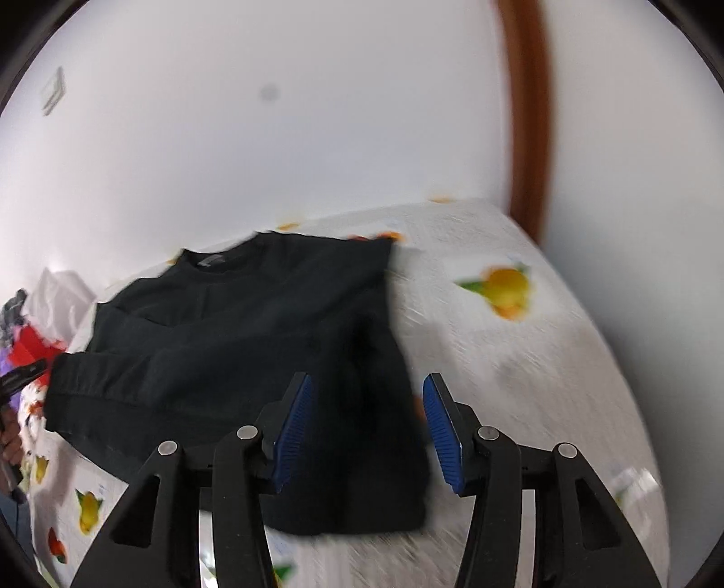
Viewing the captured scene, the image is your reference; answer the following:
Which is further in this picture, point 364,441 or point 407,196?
point 407,196

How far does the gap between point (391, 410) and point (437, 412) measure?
10.0cm

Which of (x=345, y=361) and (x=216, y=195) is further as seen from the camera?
(x=216, y=195)

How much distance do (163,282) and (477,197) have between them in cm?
51.3

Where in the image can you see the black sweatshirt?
(254, 344)

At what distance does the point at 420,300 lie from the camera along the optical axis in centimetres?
26.6

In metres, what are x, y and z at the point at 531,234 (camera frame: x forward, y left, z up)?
(0.381, -0.263, 0.118)

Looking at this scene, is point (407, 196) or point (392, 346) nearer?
point (392, 346)

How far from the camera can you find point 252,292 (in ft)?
0.974

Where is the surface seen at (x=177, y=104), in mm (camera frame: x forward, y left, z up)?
(250, 274, 293)

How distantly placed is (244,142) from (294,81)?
113mm

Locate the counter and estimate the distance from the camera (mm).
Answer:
[521, 371], 194 mm

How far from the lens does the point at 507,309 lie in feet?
0.786

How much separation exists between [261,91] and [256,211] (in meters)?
0.190

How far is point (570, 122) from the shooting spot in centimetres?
22.3

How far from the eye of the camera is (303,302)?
0.260m

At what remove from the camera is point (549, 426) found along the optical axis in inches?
6.22

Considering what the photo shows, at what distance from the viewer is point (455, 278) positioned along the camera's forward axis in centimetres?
27.9

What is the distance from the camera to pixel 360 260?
285 mm
